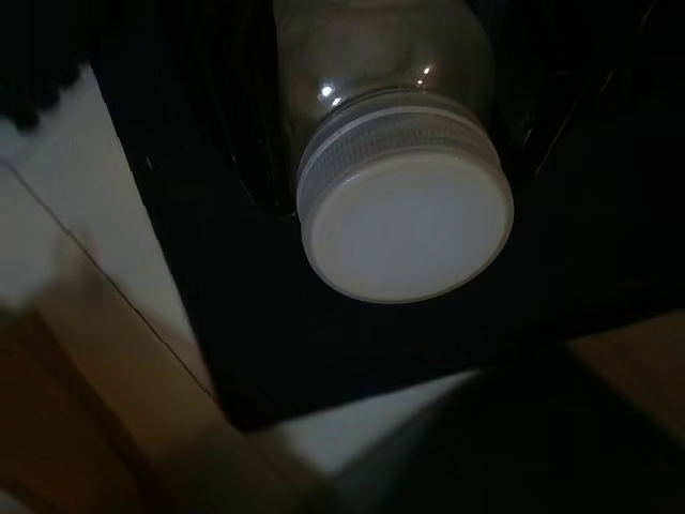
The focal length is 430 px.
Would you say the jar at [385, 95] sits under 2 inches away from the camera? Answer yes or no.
no

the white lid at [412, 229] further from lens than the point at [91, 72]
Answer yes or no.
no

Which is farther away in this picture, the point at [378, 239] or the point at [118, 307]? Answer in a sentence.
When the point at [378, 239] and the point at [118, 307] are compared by camera distance, the farther is the point at [118, 307].

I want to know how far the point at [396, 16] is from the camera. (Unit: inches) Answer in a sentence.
The point at [396, 16] appears at a camera distance of 2.8 inches.

